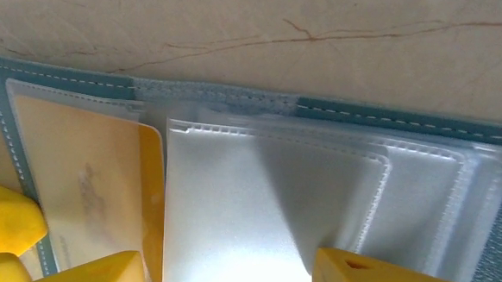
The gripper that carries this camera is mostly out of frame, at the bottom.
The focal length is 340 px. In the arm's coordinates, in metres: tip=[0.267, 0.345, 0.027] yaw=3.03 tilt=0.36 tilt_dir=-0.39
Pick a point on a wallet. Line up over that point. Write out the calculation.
Wallet: pixel (224, 182)
Where the gripper would land: (233, 255)
Error right in the picture ≈ -0.003 m
Error up in the picture ≈ 0.025 m
Picture right, in the arm's axes = (cos(yaw), sin(yaw)) = (cos(3.03), sin(3.03)) = (-0.994, 0.111)
Picture up, in the arm's axes = (-sin(yaw), cos(yaw)) = (-0.111, -0.994)
Move = error right × picture right + error up × picture up = -0.003 × (-0.994, 0.111) + 0.025 × (-0.111, -0.994) = (0.000, -0.025) m
New position = tip + move = (0.267, 0.345) + (0.000, -0.025) = (0.267, 0.320) m
Length of the move = √(0.000² + (-0.025)²) = 0.025 m
Already lined up (within 0.02 m)? 0.025 ≥ 0.02, so no
